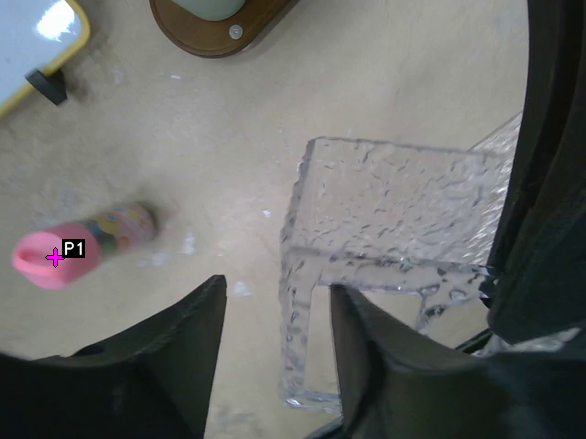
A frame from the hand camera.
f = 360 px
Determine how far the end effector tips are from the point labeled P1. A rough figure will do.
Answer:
About 0.18 meters
